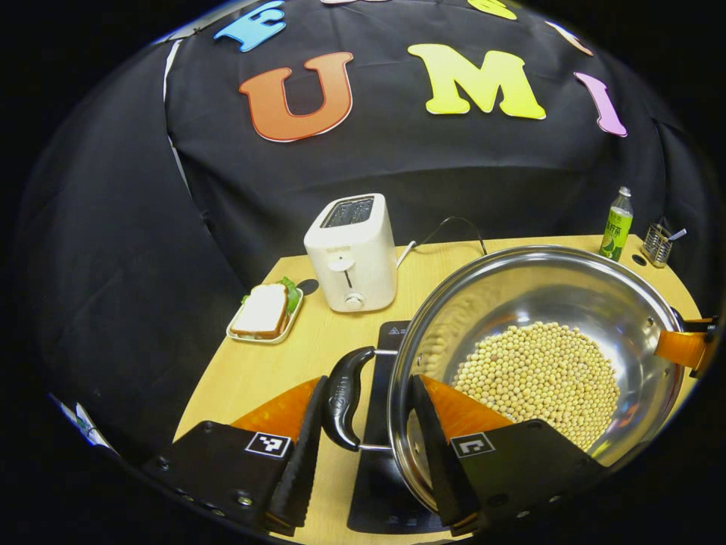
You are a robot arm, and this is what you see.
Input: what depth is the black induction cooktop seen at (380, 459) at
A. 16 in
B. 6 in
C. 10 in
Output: B
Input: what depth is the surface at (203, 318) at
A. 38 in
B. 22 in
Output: B
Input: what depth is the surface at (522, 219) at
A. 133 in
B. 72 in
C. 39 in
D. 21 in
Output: D
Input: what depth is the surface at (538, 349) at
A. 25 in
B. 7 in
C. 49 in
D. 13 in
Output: B
